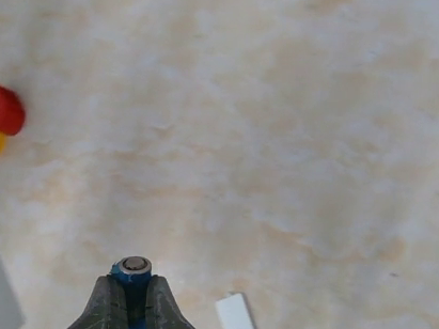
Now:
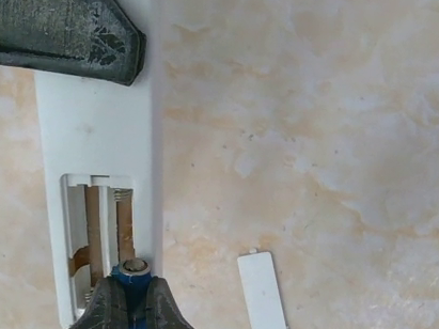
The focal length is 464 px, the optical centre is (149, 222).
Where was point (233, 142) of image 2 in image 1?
[202, 206]
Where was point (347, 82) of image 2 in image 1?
[282, 143]
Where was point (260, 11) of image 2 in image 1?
[209, 105]
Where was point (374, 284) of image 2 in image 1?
[336, 310]
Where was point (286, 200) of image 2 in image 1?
[249, 246]
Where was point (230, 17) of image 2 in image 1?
[189, 114]
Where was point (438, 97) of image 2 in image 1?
[355, 141]
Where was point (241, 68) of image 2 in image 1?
[201, 149]
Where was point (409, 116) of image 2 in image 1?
[336, 160]
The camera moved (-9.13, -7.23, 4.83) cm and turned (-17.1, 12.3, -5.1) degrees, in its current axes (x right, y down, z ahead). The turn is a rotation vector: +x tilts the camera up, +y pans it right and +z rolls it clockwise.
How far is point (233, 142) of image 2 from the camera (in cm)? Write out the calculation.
Same point in image 1: (202, 206)
Lens distortion: small
With the camera's turn undone = (202, 206) rotated by (17.1, -12.3, 5.1) degrees = (109, 62)
Shift in x = 109 - 233 = -124 px
Pixels from centre = 109 - 149 = -40 px
Depth = (focal length * move right - pixels from centre * move ahead) / shift = (464 * (-9.13) - (-40) * 4.83) / (-124) = (-4236.32 - (-193.2)) / (-124) = -4043.12 / (-124) = 32.6 cm
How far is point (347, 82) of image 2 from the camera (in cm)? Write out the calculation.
Same point in image 1: (282, 143)
Lens distortion: small
With the camera's turn undone = (282, 143) rotated by (17.1, -12.3, 5.1) degrees = (199, 3)
Shift in x = 199 - 347 = -148 px
Pixels from centre = 199 - 149 = 50 px
Depth = (focal length * move right - pixels from centre * move ahead) / shift = (464 * (-9.13) - 50 * 4.83) / (-148) = (-4236.32 - 241.5) / (-148) = -4477.82 / (-148) = 30.3 cm
